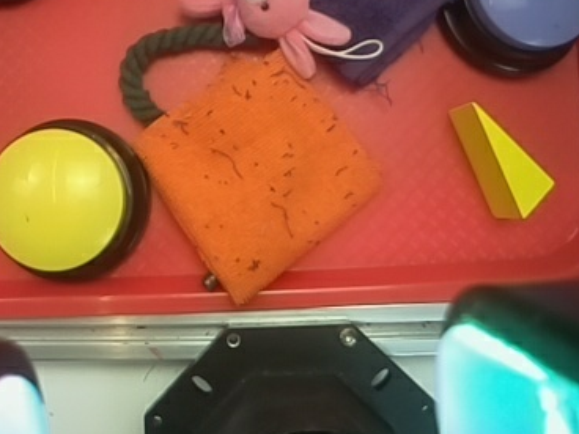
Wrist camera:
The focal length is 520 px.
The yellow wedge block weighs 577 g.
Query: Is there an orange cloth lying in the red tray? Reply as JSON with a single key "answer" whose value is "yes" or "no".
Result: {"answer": "yes"}
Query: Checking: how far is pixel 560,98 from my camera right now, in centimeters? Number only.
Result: 30.6
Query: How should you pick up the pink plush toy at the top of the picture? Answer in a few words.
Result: Pinch its soft body gently
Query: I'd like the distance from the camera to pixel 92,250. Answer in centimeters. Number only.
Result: 25.4
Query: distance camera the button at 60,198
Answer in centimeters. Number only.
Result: 24.7
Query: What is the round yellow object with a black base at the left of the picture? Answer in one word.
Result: Button
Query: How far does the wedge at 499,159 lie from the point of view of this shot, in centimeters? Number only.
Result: 27.2
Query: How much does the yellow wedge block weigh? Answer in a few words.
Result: 577 g
